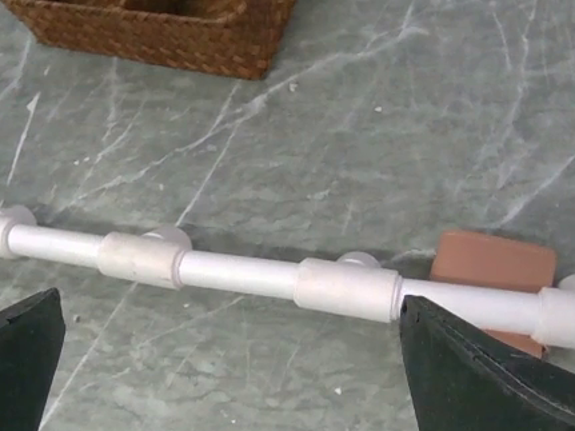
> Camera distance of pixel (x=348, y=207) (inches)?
About 17.8 inches
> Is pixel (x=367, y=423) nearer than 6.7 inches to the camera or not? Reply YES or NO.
NO
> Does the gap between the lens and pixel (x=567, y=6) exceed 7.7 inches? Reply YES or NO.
YES
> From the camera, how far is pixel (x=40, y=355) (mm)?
About 129 millimeters
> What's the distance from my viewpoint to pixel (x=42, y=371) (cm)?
About 13.0 centimeters
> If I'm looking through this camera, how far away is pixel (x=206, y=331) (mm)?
About 442 millimeters
